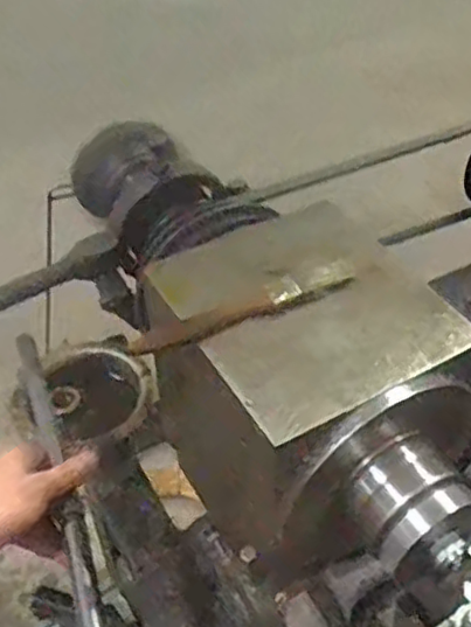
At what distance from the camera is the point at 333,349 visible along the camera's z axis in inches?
17.94

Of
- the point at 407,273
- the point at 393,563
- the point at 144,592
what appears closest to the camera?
the point at 393,563

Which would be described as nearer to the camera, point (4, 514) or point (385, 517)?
point (385, 517)

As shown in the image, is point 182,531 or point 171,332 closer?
point 171,332

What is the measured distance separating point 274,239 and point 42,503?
0.796ft

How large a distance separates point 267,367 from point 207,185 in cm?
26.6

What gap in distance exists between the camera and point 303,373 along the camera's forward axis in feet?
1.46

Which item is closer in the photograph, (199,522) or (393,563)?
(393,563)

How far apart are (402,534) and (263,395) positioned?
0.365ft

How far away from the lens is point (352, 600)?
1.777 ft

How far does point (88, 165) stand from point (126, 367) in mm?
209

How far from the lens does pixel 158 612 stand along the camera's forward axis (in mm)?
688

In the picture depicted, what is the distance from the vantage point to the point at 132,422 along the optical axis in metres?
0.74

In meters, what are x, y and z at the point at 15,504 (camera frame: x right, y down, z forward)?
(-0.146, 0.128, 0.508)

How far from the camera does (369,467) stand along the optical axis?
44.2cm

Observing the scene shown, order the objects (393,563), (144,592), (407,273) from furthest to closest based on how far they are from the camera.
(144,592) > (407,273) > (393,563)

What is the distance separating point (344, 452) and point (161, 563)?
0.33 m

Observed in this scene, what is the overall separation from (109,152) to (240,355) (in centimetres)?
34.4

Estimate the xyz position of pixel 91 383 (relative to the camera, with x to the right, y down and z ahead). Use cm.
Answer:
(-14.8, 7.2, 77.9)

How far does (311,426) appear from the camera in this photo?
41.0 centimetres

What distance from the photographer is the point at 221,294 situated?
0.48 metres

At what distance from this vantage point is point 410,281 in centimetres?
48.9

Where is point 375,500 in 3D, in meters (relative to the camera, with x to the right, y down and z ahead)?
(0.082, 0.109, 0.434)
